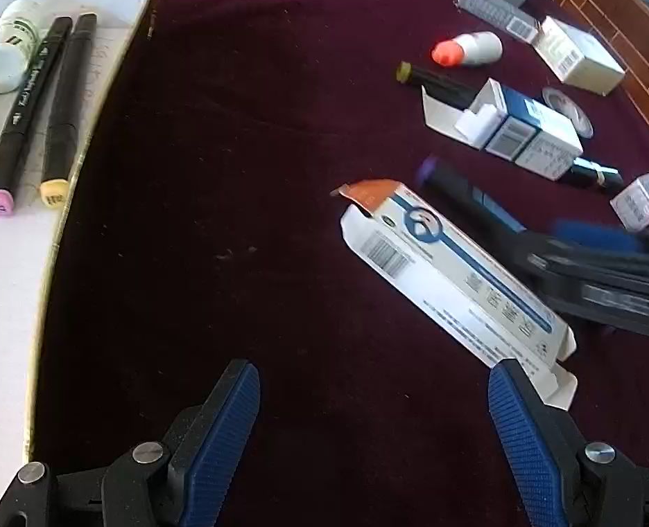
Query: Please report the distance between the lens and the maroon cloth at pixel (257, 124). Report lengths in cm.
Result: Around 21.1cm.
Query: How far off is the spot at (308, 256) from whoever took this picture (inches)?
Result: Around 7.2in.
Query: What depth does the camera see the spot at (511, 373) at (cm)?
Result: Around 10.0cm.
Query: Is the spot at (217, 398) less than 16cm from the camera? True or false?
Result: True.
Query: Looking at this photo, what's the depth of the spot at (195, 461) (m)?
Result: Around 0.075m.
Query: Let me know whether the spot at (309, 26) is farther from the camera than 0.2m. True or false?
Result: True.
